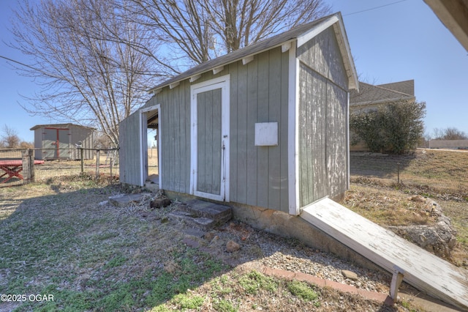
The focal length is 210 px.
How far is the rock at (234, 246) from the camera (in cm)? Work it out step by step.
Endpoints: (225, 246), (240, 246)
Physical span ≈ 20.1 cm
Apparent span = 240 - 225 = 15 px
Depth = focal length · physical span / apparent span = 210 · 20.1 / 15 = 281.4 cm
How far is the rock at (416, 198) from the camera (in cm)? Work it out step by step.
Endpoints: (409, 198), (426, 199)
Physical span ≈ 36.0 cm
Apparent span = √((426 - 409)² + (199 - 198)²) = 17 px
Depth = focal length · physical span / apparent span = 210 · 36.0 / 17 = 444.7 cm
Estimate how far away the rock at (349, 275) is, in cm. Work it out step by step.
Endpoints: (341, 272), (358, 277)
Physical span ≈ 19.6 cm
Apparent span = √((358 - 341)² + (277 - 272)²) = 18 px
Depth = focal length · physical span / apparent span = 210 · 19.6 / 18 = 228.7 cm
